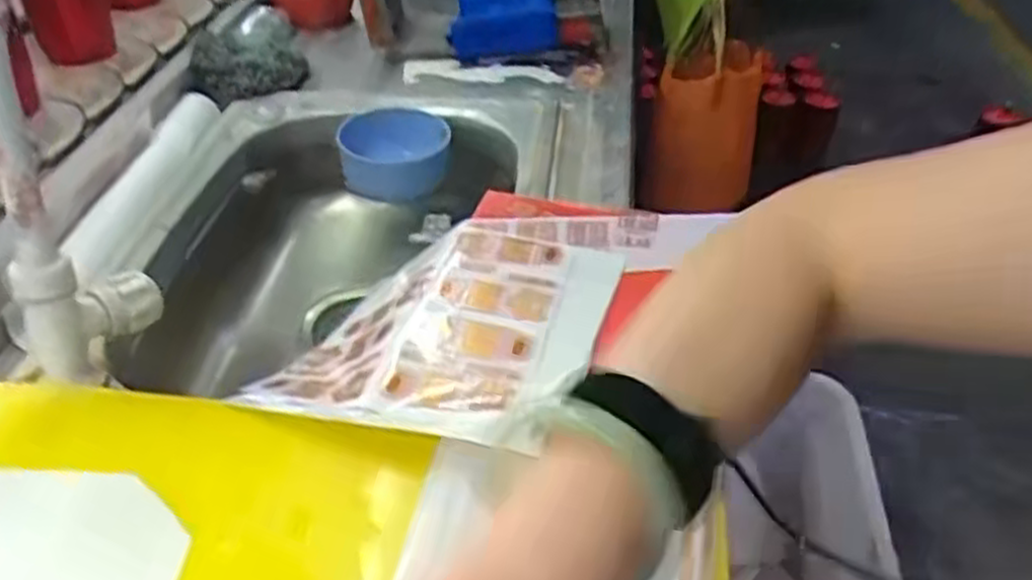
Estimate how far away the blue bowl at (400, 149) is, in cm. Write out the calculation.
Edge pixels: (336, 144), (451, 144)
Real size: about 11.8 cm
Size in pixels = 451 - 336 = 115 px
Focal length: about 810 px
Distance from the camera = focal length * real size / size in pixels = 810 * 11.8 / 115 = 83.1 cm
